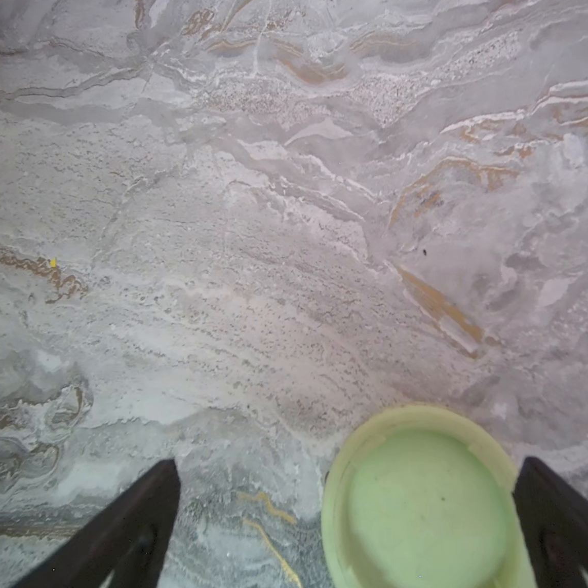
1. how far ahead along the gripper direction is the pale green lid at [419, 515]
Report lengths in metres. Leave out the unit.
0.02
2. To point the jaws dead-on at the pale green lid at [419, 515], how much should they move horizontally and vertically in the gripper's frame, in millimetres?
right 30 and down 50
